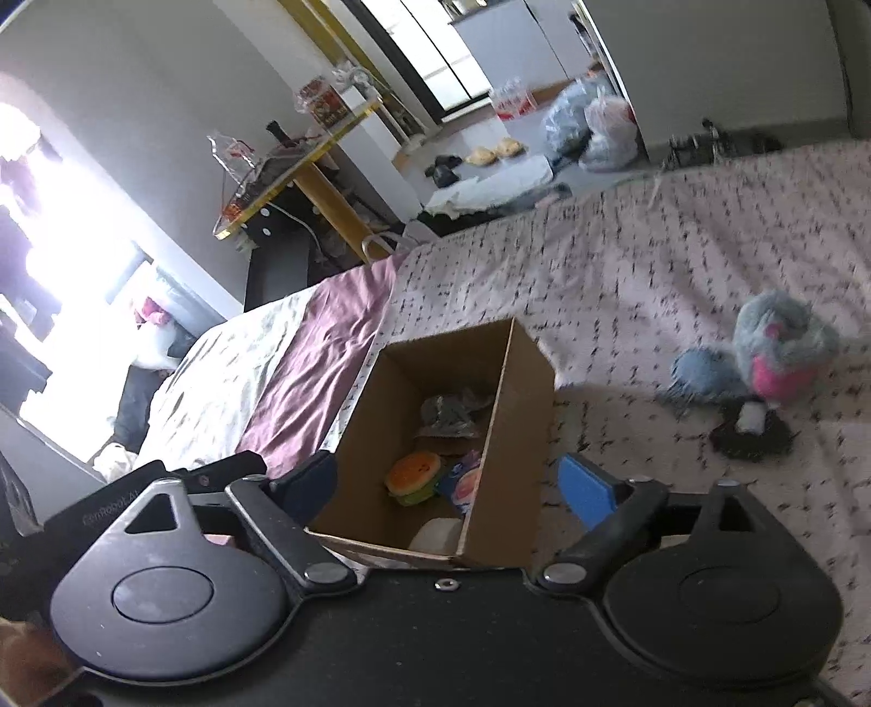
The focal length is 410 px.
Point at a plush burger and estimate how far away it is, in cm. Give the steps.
Pixel: (414, 476)
Edge pixels: (387, 492), (443, 464)
Apparent size = sqrt((443 - 387)^2 + (492 - 464)^2) = 63 px
Real size ≈ 5.6 cm
Depth = focal length * real size / apparent size = 410 * 5.6 / 63 = 36.4 cm
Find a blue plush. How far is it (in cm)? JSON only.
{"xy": [700, 373], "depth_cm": 27.8}
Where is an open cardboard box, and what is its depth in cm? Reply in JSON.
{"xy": [523, 392], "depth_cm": 29.5}
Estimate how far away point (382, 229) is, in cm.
165.6
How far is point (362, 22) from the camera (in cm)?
220.1
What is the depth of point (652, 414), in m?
0.29
